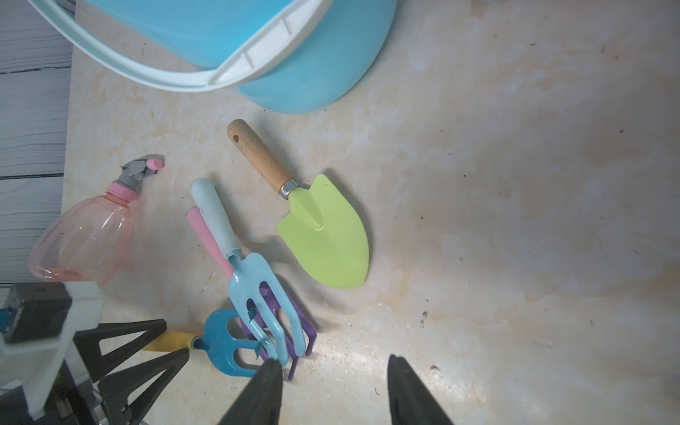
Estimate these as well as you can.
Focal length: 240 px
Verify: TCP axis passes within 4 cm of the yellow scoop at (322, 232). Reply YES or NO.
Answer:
YES
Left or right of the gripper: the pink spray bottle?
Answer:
left
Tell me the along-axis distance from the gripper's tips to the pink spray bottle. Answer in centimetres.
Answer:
19.8 cm
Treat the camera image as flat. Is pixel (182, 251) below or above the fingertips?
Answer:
above
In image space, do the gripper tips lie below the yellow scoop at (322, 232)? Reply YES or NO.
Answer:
YES
